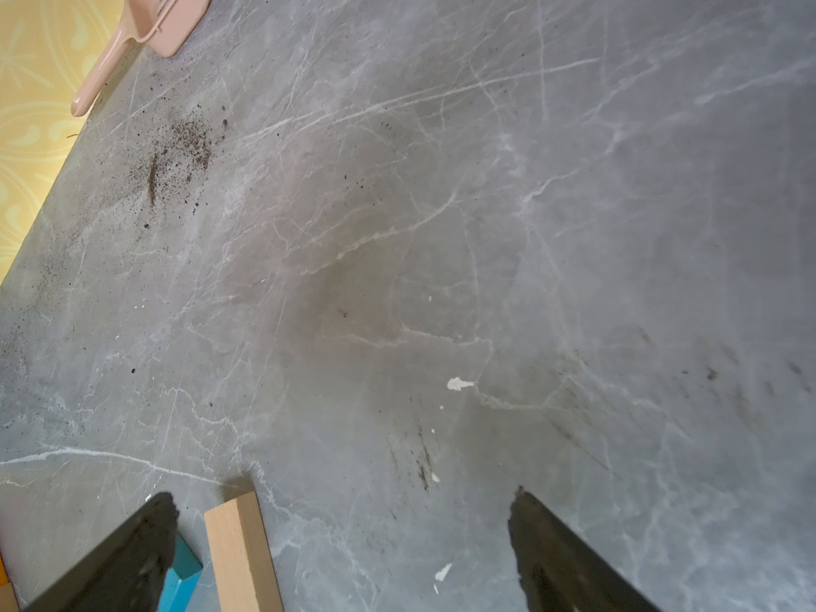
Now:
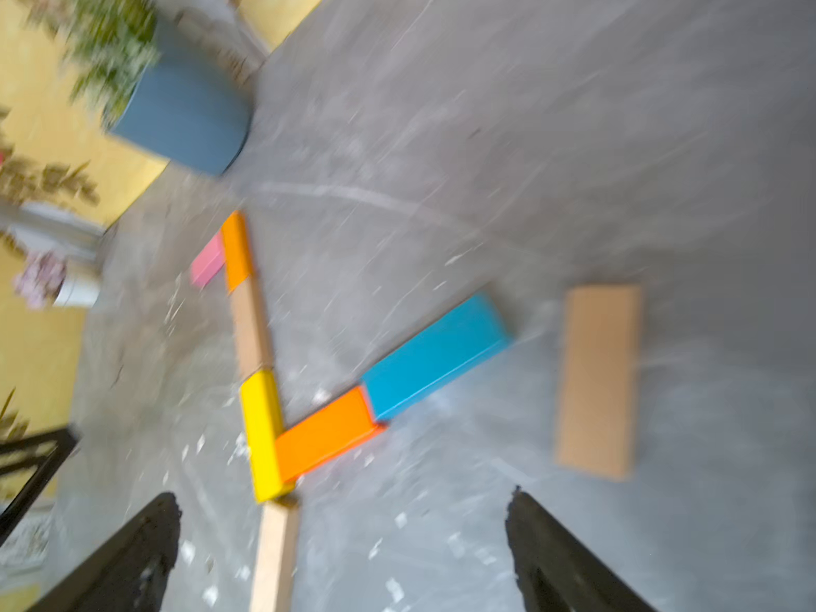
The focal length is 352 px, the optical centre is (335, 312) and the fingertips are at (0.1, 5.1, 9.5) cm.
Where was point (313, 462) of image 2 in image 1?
out of view
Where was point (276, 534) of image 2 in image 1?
out of view
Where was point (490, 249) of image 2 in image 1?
[165, 479]
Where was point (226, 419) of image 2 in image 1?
out of view
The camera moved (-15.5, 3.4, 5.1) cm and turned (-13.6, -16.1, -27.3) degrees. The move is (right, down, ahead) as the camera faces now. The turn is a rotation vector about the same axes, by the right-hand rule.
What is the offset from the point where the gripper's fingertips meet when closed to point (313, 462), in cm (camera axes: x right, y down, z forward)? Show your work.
Same point in image 1: out of view, so can't triangulate
Depth by eye: about 24.0 cm
Right of the camera: about -1.5 cm
Down from the camera: about 9.5 cm
From the fingertips = (right, down, depth) - fingertips = (-1.5, 9.5, 24.0) - (0.1, 5.1, 9.5) = (-1.6, 4.4, 14.5) cm
Between the fingers? no
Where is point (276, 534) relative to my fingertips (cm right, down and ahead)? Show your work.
Same point in image 1: out of view, so can't triangulate
Depth by eye: about 24.7 cm
Right of the camera: about -4.2 cm
Down from the camera: about 14.5 cm
From the fingertips = (right, down, depth) - fingertips = (-4.2, 14.5, 24.7) - (0.1, 5.1, 9.5) = (-4.3, 9.4, 15.2) cm
Between the fingers? no
